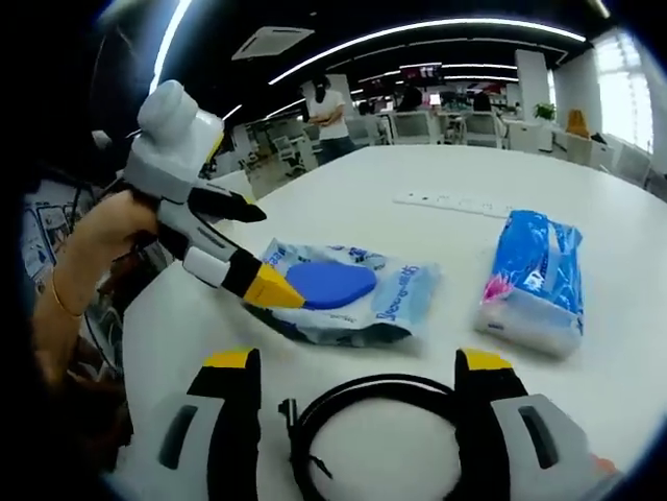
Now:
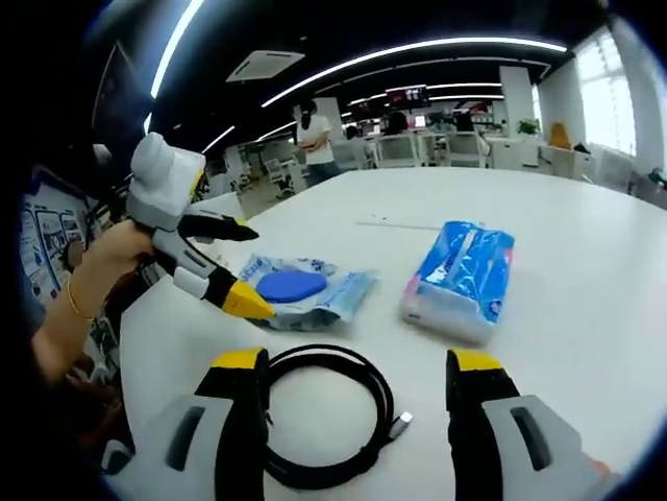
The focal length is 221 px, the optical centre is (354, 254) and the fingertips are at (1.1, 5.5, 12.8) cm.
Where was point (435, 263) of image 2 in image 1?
[524, 264]
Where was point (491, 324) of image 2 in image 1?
[580, 336]
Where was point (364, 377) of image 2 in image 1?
[448, 409]
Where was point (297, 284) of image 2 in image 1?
[338, 283]
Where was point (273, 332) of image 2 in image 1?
[313, 348]
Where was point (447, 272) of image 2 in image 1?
[544, 278]
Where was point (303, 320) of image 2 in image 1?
[355, 335]
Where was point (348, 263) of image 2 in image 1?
[396, 253]
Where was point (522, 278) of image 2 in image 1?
[588, 279]
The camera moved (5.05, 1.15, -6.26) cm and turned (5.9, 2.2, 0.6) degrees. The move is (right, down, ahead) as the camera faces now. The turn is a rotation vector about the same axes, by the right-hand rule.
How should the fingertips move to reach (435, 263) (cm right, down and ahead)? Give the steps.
Match in image 1: (524, 264)
Lens distortion: too large to triangulate
Depth by eye ≈ 20.1 cm
Right of the camera ≈ 7.7 cm
Down from the camera ≈ 0.9 cm
From the fingertips = (right, down, depth) - fingertips = (7.7, 0.9, 20.1) - (1.1, 5.5, 12.8) = (6.6, -4.6, 7.3) cm
Would the fingertips close on that exact spot? no
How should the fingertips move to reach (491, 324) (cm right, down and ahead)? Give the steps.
Match in image 1: (580, 336)
Lens distortion: too large to triangulate
Depth by eye ≈ 15.2 cm
Right of the camera ≈ 11.4 cm
Down from the camera ≈ 5.8 cm
From the fingertips = (right, down, depth) - fingertips = (11.4, 5.8, 15.2) - (1.1, 5.5, 12.8) = (10.3, 0.3, 2.4) cm
Would the fingertips close on that exact spot? no
